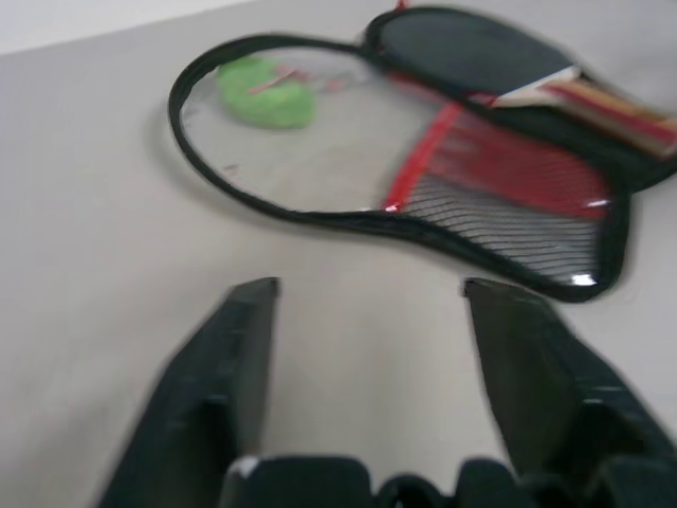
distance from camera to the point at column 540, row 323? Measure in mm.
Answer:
75 mm
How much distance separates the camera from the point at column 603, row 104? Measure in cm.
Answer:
28.7 cm
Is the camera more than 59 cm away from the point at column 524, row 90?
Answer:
no
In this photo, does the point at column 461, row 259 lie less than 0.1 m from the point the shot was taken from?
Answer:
no
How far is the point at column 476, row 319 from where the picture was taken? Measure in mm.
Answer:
101 mm
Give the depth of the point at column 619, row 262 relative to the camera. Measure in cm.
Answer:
20.8 cm
